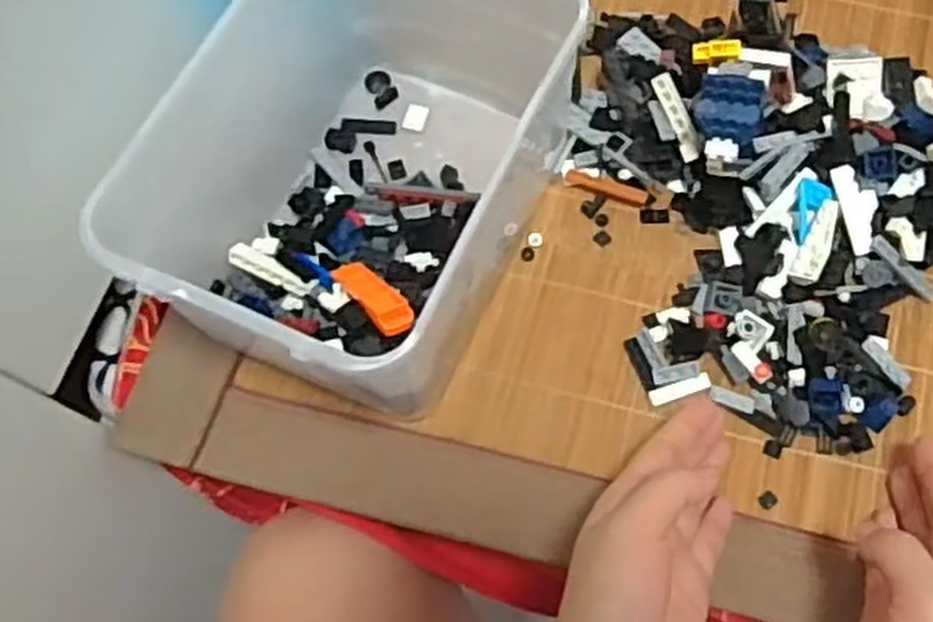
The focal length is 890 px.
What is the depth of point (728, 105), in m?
0.45
